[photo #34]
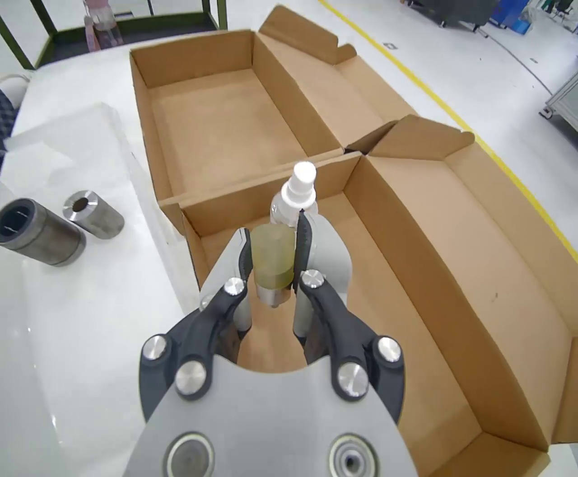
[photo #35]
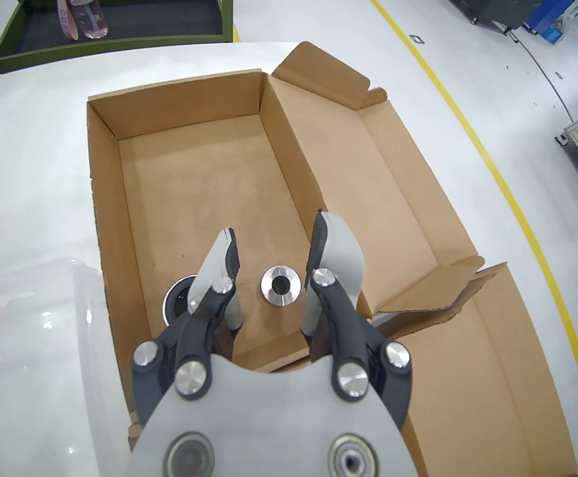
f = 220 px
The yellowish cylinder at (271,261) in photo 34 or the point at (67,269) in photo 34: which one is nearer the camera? the yellowish cylinder at (271,261) in photo 34
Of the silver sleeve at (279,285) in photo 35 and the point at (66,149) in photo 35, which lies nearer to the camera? the silver sleeve at (279,285) in photo 35
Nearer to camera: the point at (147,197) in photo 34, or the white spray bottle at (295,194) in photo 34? the white spray bottle at (295,194) in photo 34
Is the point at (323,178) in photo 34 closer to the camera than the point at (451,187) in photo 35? yes
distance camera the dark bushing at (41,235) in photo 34 20.6cm
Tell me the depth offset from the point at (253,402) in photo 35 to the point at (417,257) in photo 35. 22.7cm
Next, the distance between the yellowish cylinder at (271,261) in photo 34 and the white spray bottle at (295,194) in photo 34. 6.1cm
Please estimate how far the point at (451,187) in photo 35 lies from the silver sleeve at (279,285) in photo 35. 138.3cm
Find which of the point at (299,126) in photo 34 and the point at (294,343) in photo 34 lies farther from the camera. the point at (299,126) in photo 34
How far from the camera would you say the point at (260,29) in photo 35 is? 133.2cm
